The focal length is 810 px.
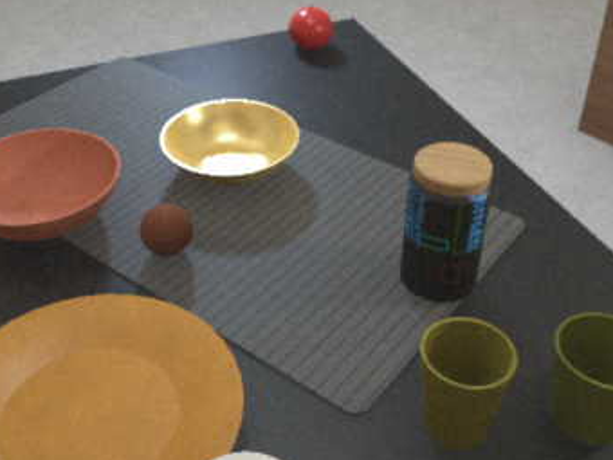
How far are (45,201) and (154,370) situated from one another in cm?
30.1

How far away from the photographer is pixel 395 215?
0.937 m

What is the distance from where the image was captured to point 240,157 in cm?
101.8

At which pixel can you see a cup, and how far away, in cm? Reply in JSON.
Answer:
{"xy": [469, 365], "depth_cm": 71.1}

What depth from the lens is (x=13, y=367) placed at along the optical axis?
74.7 centimetres

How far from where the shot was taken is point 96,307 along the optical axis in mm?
796

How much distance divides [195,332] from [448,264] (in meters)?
0.249

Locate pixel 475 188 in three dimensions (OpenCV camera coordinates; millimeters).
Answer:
(152, -38, 740)

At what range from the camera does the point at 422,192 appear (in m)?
0.754

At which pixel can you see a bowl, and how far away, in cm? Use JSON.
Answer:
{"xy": [36, 183], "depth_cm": 96.4}

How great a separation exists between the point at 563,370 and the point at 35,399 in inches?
17.77

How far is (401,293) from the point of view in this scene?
33.03 inches

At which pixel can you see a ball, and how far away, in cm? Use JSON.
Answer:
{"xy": [166, 230], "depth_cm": 84.0}

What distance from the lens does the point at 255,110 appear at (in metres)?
1.043

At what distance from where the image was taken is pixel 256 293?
2.742 feet

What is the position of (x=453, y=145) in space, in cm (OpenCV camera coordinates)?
(14.1, -8.2, 78.3)
